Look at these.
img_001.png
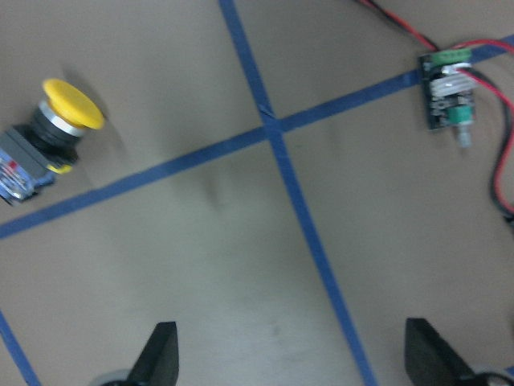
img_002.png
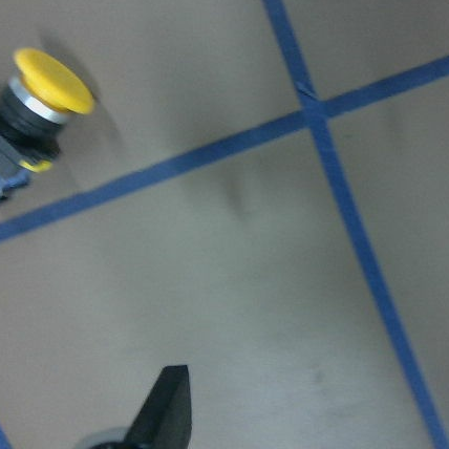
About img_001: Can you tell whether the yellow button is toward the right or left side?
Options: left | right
left
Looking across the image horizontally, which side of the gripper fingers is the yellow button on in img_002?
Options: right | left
left
